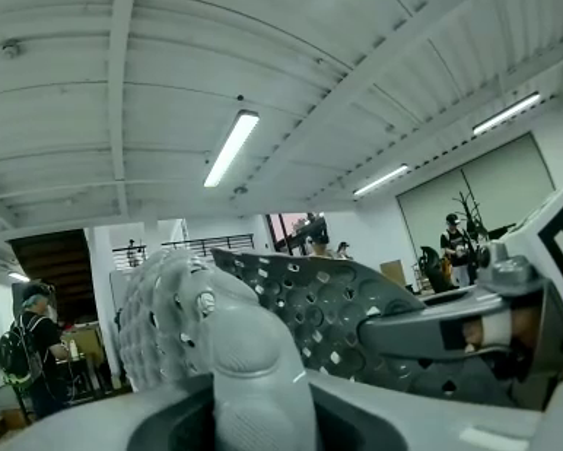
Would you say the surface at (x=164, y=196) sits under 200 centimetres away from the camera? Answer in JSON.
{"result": false}
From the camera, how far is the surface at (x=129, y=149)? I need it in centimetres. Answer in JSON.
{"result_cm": 202.2}
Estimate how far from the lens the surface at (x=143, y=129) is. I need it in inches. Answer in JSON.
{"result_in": 73.9}
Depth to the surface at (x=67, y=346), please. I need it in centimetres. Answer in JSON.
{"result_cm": 174.2}
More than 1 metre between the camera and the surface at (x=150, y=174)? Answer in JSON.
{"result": true}
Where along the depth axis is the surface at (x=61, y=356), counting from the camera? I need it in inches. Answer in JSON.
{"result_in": 65.1}
